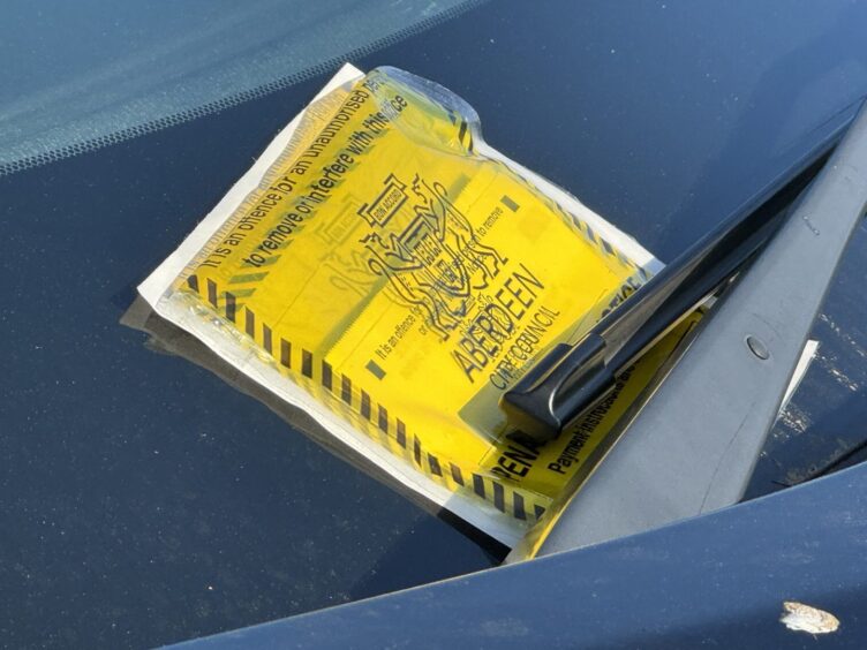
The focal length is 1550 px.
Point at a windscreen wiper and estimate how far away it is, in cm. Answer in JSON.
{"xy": [653, 309], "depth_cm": 49.3}
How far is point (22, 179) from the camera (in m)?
0.482
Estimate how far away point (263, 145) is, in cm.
51.1
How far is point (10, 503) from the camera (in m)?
0.435
